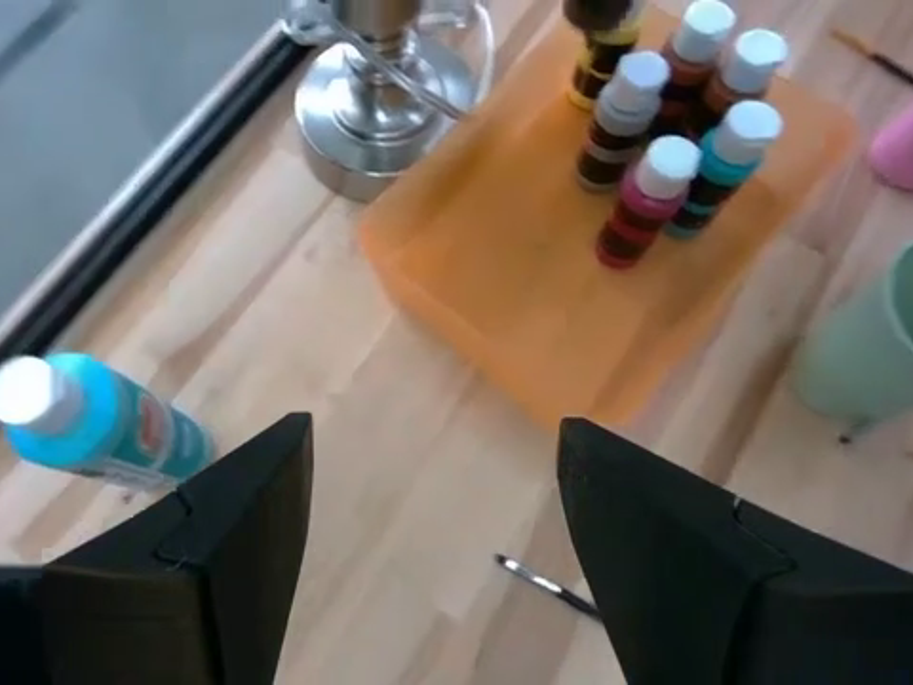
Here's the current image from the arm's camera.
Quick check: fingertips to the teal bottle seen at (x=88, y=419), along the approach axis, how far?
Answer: 13.1 cm ahead.
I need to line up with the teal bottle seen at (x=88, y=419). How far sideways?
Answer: Looks like 13.1 cm to the left.
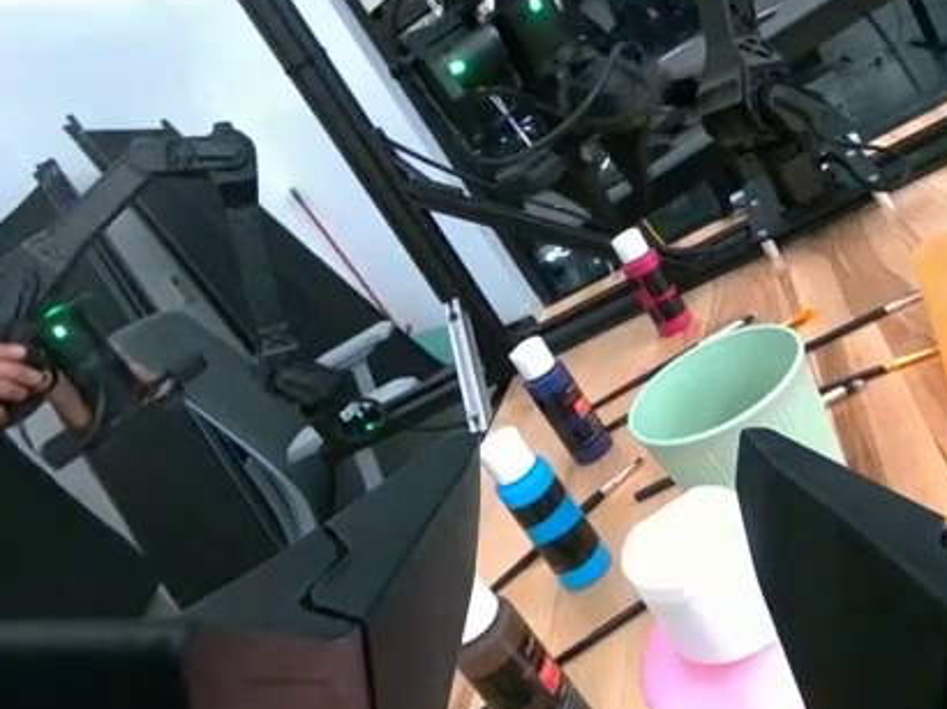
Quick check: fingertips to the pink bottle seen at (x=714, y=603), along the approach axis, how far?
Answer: 1.4 cm ahead.
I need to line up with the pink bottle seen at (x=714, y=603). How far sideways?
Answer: Looks like 1.9 cm to the right.
